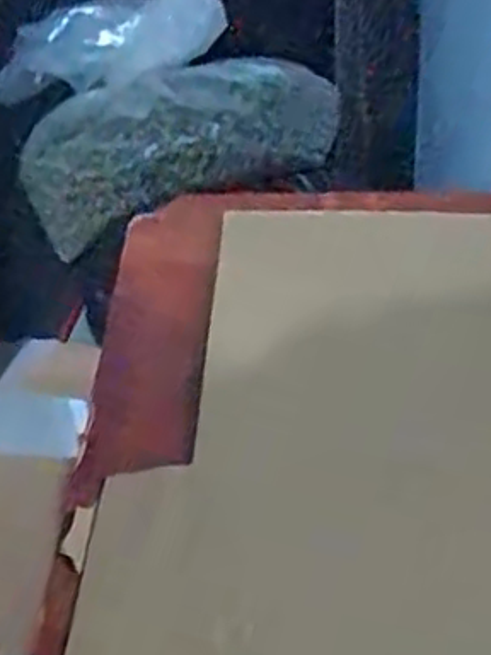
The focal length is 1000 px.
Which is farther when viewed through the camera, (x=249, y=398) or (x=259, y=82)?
(x=259, y=82)

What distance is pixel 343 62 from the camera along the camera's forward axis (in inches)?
37.03

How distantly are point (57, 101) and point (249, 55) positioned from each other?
7.65 inches

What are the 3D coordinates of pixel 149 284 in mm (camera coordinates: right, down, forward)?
(-49, -22, 515)

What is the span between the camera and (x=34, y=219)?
943mm

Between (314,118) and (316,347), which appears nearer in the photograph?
(316,347)

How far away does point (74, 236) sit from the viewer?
92.8cm

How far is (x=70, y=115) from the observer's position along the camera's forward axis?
0.967 metres

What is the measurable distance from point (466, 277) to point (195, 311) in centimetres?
13.4

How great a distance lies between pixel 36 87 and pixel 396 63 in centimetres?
35.2

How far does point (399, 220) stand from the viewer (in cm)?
52.9

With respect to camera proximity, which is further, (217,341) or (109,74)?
(109,74)

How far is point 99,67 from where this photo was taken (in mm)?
966

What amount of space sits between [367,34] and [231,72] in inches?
5.32

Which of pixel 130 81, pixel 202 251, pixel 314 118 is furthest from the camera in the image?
pixel 130 81

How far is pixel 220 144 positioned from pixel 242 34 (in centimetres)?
15.2

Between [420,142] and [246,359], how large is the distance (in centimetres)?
48.8

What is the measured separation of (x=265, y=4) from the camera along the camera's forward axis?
91.2 cm

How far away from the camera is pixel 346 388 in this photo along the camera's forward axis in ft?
1.476

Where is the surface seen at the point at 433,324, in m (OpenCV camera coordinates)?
(0.088, -0.001, 0.461)

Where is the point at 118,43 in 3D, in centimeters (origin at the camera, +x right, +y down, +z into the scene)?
(-12.0, -26.9, 94.7)

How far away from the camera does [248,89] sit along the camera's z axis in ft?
3.022

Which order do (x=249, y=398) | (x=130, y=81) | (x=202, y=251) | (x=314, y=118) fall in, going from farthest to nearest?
(x=130, y=81) → (x=314, y=118) → (x=202, y=251) → (x=249, y=398)
